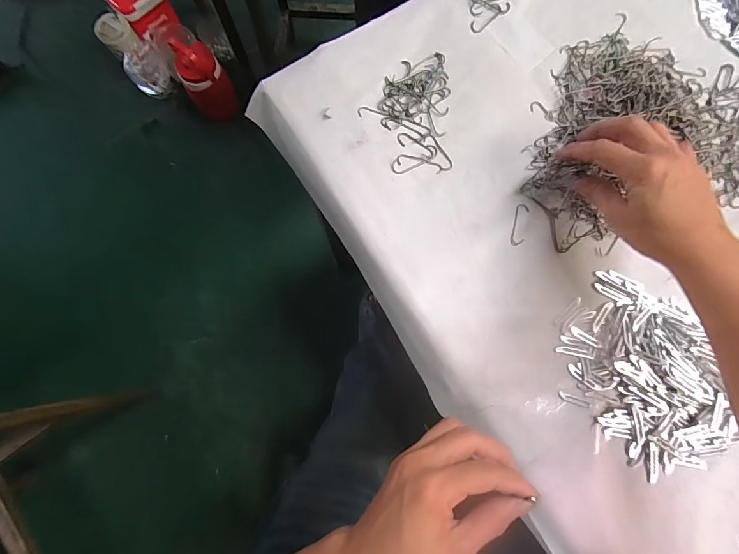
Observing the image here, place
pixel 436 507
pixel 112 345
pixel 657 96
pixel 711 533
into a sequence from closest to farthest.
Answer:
pixel 436 507, pixel 711 533, pixel 657 96, pixel 112 345

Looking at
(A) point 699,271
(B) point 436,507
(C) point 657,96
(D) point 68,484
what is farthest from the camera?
(D) point 68,484

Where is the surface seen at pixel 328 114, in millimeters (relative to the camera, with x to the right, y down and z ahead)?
(-41, -166, 387)

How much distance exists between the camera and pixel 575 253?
36.6 centimetres

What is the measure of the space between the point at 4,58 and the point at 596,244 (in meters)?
2.021

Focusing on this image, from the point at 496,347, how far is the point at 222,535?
110.4cm

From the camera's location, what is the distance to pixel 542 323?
0.356 m

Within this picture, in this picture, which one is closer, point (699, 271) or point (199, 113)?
point (699, 271)

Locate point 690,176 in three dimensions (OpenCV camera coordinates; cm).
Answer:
(23.0, -7.2, 27.1)

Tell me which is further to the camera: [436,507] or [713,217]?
[713,217]

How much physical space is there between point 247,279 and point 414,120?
3.265 feet

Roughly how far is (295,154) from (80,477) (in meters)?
1.271

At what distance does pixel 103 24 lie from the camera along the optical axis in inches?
45.63

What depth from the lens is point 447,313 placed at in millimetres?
352

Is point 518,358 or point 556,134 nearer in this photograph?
point 518,358

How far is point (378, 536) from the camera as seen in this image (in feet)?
0.763

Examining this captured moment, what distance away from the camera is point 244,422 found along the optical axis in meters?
1.215

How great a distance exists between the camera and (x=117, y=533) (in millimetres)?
1129

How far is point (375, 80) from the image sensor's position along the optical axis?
396 millimetres

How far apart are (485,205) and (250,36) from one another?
1.036 m

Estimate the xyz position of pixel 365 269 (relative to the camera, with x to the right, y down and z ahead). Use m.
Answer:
(-0.004, -0.008, 0.386)

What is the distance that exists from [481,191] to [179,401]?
1135 millimetres

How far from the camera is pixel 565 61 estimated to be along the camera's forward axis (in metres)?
0.403
